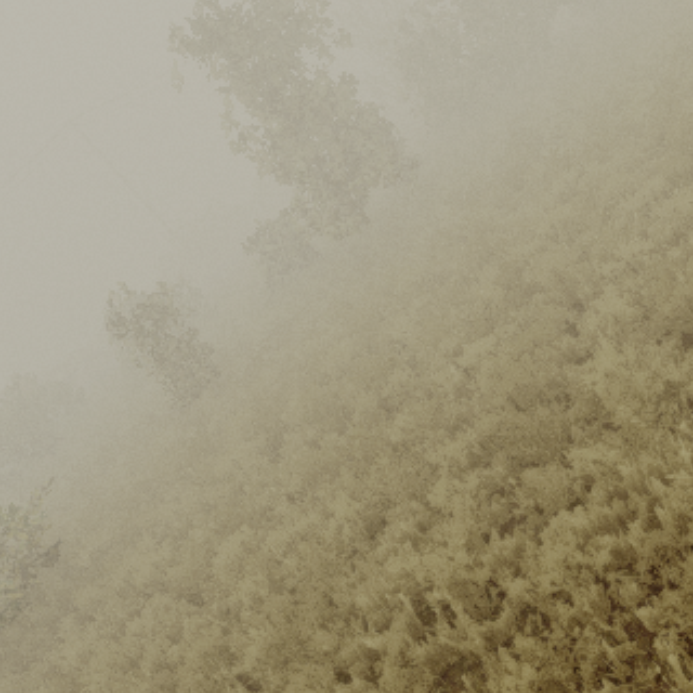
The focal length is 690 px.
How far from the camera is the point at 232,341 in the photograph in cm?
1973

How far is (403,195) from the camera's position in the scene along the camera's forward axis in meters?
20.7

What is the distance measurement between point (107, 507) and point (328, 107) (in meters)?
10.3

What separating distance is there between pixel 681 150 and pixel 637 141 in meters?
2.54

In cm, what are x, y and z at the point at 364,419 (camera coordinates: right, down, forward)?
(30, 106, 978)

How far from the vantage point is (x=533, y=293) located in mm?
9559

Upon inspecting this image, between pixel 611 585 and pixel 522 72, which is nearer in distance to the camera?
pixel 611 585

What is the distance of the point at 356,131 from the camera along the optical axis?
17.7 m

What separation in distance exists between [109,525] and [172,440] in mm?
2543

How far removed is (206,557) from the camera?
8950 mm

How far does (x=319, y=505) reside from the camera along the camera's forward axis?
8.18 m

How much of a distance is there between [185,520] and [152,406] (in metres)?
8.95

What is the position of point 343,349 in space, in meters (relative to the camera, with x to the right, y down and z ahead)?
(0.00, 0.11, 12.06)

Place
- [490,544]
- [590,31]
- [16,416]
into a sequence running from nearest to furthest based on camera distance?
1. [490,544]
2. [590,31]
3. [16,416]

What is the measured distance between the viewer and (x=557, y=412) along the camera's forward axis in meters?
6.33

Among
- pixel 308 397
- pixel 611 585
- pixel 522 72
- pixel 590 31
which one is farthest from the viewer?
pixel 522 72

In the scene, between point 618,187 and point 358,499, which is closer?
point 358,499

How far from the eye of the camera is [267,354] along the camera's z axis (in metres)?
16.6

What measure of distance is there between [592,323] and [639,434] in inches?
85.9

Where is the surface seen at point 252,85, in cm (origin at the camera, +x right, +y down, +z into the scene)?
(-197, -575, 1685)

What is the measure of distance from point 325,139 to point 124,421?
31.4 ft

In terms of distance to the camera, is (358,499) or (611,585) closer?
(611,585)

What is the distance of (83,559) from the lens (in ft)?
40.1
